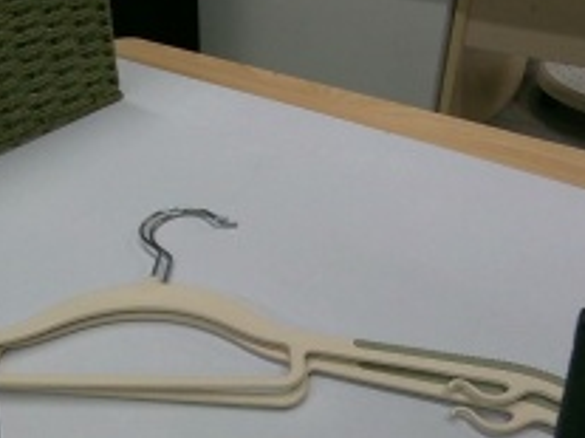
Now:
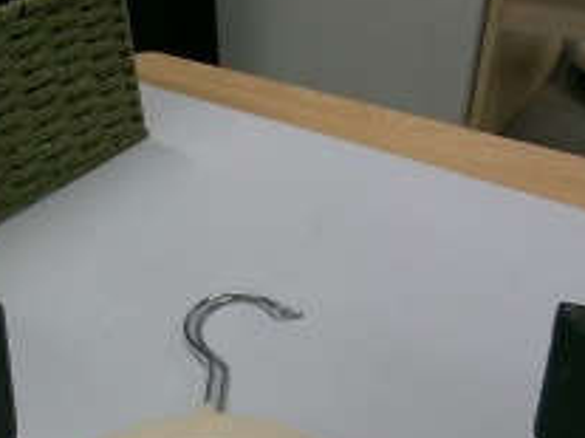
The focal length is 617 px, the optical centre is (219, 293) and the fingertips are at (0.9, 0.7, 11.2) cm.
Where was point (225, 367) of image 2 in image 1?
[170, 257]
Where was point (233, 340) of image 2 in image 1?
[181, 243]
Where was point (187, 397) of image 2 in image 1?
[138, 276]
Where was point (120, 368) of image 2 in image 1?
[84, 257]
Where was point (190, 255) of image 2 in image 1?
[151, 183]
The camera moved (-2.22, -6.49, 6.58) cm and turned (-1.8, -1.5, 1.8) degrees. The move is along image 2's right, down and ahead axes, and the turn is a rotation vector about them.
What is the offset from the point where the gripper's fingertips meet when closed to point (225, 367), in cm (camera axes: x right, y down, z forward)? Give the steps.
Match in image 1: (170, 257)
Lens distortion: small
Corrected for the turn = (170, 257) rotated by (1.8, 1.5, -1.8) degrees = (185, 239)
Parallax in y = 239 - 367 = -128 px
Pixels from centre = 239 - 293 = -54 px
Depth = (focal length · move down - pixels from centre · move ahead) / parallax = (617 · (-6.49) - (-54) · 6.58) / (-128) = (-4004.33 - (-355.32)) / (-128) = -3649.01 / (-128) = 28.5 cm
Right of the camera = (x - centre x) · depth / focal length = (225 - 219) · 28.5 / 617 = 0.3 cm
Down from the camera = (y - centre y) · depth / focal length = (367 - 293) · 28.5 / 617 = 3.4 cm
Offset = (right, down, depth) - fingertips = (0.3, 3.4, 28.5) - (0.9, 0.7, 11.2) = (-0.6, 2.7, 17.3) cm
Would closing now pinch that exact spot? no
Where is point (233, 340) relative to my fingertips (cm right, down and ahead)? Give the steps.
Match in image 1: (181, 243)
Lens distortion: small
Corrected for the turn = (181, 243) rotated by (1.8, 1.5, -1.8) degrees = (195, 224)
Parallax in y = 224 - 340 = -116 px
Pixels from centre = 224 - 293 = -69 px
Depth = (focal length · move down - pixels from centre · move ahead) / parallax = (617 · (-6.49) - (-69) · 6.58) / (-116) = (-4004.33 - (-454.02)) / (-116) = -3550.31 / (-116) = 30.6 cm
Right of the camera = (x - centre x) · depth / focal length = (233 - 219) · 30.6 / 617 = 0.7 cm
Down from the camera = (y - centre y) · depth / focal length = (340 - 293) · 30.6 / 617 = 2.3 cm
Offset = (right, down, depth) - fingertips = (0.7, 2.3, 30.6) - (0.9, 0.7, 11.2) = (-0.2, 1.6, 19.4) cm
Would closing now pinch that exact spot? no
